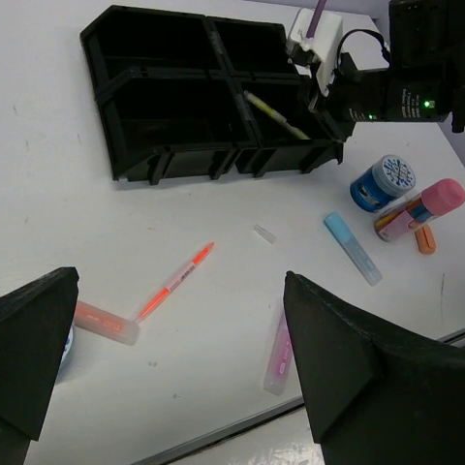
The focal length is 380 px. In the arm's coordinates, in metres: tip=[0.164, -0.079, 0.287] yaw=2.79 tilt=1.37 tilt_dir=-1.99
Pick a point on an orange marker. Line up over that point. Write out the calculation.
Orange marker: at (201, 256)
Where the gripper would land: (99, 372)
Error right in the picture ~ 0.107 m
Error up in the picture ~ 0.143 m
Picture right, in the arm's axes = (cos(yaw), sin(yaw)) = (cos(2.79), sin(2.79)) = (-0.939, 0.344)
Picture up, in the arm's axes = (-sin(yaw), cos(yaw)) = (-0.344, -0.939)
Move = error right * picture right + error up * picture up = 0.107 * (-0.939, 0.344) + 0.143 * (-0.344, -0.939) = (-0.150, -0.097) m
Target = tip + move = (0.164, -0.079) + (-0.150, -0.097) = (0.014, -0.176) m
Length of the move = sqrt((-0.150)**2 + (-0.097)**2) = 0.179 m
Lined up to begin with (within 0.02 m)? 0.179 >= 0.02, so no
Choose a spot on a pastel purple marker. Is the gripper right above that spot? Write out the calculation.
Pastel purple marker: at (278, 368)
Where the gripper would land: (99, 372)
Error right in the picture ~ 0.200 m
Error up in the picture ~ 0.013 m
Picture right, in the arm's axes = (cos(yaw), sin(yaw)) = (cos(2.79), sin(2.79)) = (-0.939, 0.344)
Picture up, in the arm's axes = (-sin(yaw), cos(yaw)) = (-0.344, -0.939)
Move = error right * picture right + error up * picture up = 0.200 * (-0.939, 0.344) + 0.013 * (-0.344, -0.939) = (-0.192, 0.057) m
Target = tip + move = (0.164, -0.079) + (-0.192, 0.057) = (-0.028, -0.022) m
Length of the move = sqrt((-0.192)**2 + 0.057**2) = 0.200 m
Lined up (within 0.02 m)? 0.200 >= 0.02, so no
